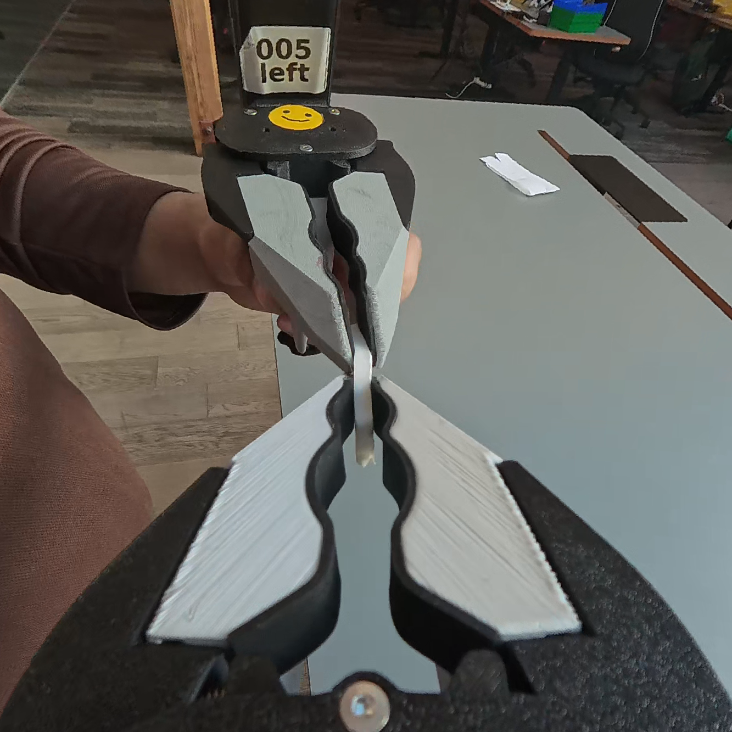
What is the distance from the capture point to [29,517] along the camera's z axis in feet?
0.686

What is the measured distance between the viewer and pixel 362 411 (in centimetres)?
13.6

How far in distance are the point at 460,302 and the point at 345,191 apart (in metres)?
0.373

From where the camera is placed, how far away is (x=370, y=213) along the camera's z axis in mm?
189

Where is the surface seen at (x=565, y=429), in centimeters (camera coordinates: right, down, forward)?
(19.4, 6.5, 42.1)

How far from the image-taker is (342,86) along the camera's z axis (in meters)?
3.974

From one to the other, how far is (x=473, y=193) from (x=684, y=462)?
0.529 meters

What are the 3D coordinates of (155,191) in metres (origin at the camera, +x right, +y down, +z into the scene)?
(-0.131, -0.105, 0.296)

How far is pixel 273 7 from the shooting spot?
20.1 cm

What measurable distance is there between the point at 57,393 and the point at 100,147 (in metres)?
3.267

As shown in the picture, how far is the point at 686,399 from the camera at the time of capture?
0.468 metres

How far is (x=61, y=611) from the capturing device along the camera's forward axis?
0.714ft

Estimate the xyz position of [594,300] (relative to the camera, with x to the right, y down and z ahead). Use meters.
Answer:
(0.295, -0.078, 0.584)

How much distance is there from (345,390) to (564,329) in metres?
0.474

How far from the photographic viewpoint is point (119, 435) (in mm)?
1455

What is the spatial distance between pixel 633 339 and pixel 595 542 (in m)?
0.541

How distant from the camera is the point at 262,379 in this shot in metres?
1.698
